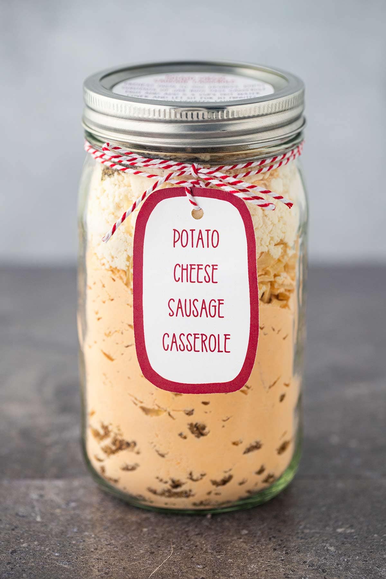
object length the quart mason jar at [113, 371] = 190 mm
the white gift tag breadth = 50 mm
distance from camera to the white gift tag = 448 mm
